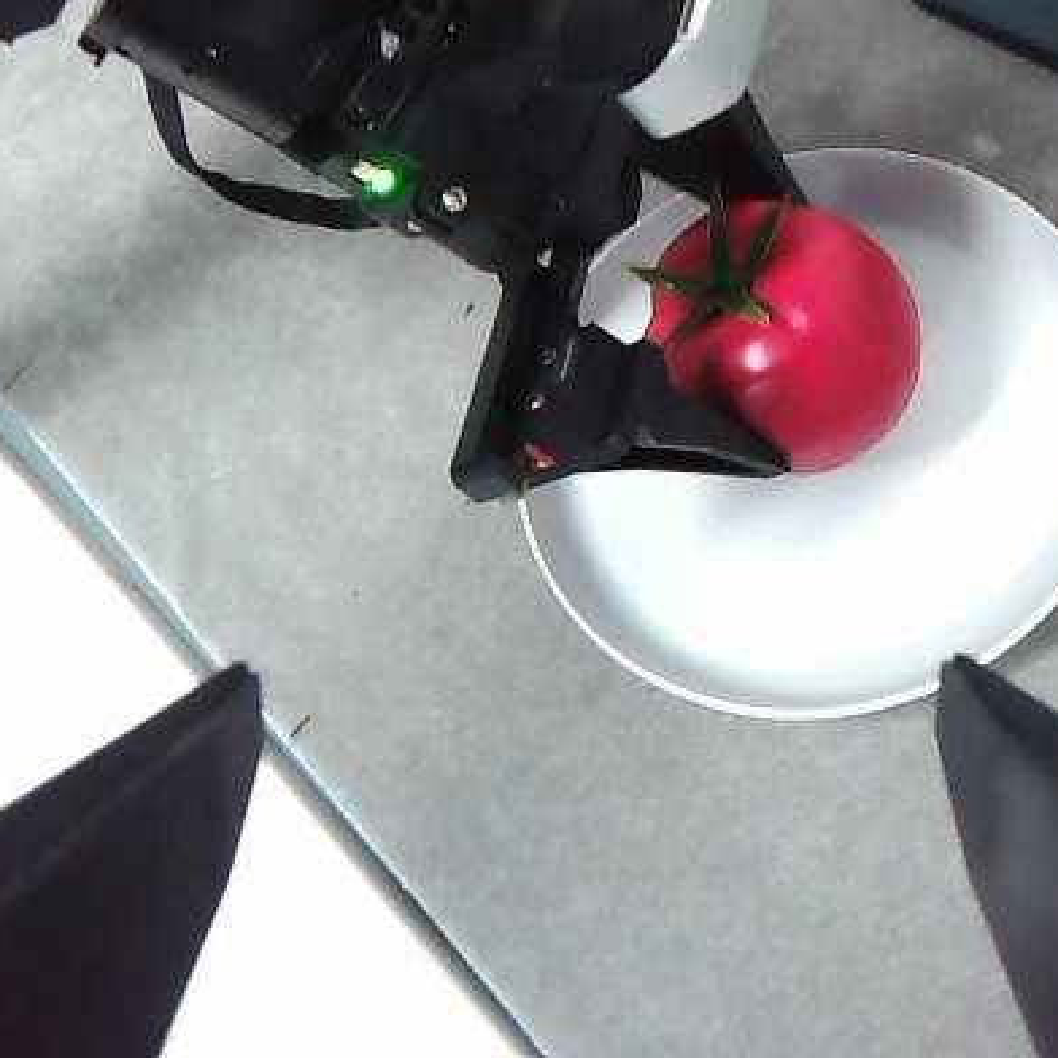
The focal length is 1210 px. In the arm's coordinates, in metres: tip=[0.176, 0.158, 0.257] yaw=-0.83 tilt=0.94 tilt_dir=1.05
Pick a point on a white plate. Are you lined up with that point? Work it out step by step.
White plate: at (789, 597)
Where the gripper would land if lowered vertically: (941, 939)
Offset right in the image ≈ -0.030 m
Offset up in the image ≈ 0.093 m
Image right, in the arm's axes = (cos(yaw), sin(yaw)) = (cos(-0.83), sin(-0.83)) = (0.675, -0.738)
Image up, in the arm's axes = (-sin(yaw), cos(yaw)) = (0.738, 0.675)
Move = offset right × image right + offset up × image up = -0.030 × (0.675, -0.738) + 0.093 × (0.738, 0.675) = (0.048, 0.085) m
Goal = tip + move = (0.176, 0.158) + (0.048, 0.085) = (0.224, 0.243) m
Length of the move = √(0.048² + 0.085²) = 0.098 m
Lined up (within 0.02 m)? 0.098 ≥ 0.02, so no
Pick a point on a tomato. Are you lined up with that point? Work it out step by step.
Tomato: at (784, 322)
Where the gripper would land if lowered vertically: (941, 939)
Offset right in the image ≈ -0.009 m
Offset up in the image ≈ 0.137 m
Image right, in the arm's axes = (cos(yaw), sin(yaw)) = (cos(-0.83), sin(-0.83)) = (0.675, -0.738)
Image up, in the arm's axes = (-sin(yaw), cos(yaw)) = (0.738, 0.675)
Move = offset right × image right + offset up × image up = -0.009 × (0.675, -0.738) + 0.137 × (0.738, 0.675) = (0.095, 0.099) m
Goal = tip + move = (0.176, 0.158) + (0.095, 0.099) = (0.271, 0.257) m
Length of the move = √(0.095² + 0.099²) = 0.137 m
Lined up (within 0.02 m)? 0.137 ≥ 0.02, so no
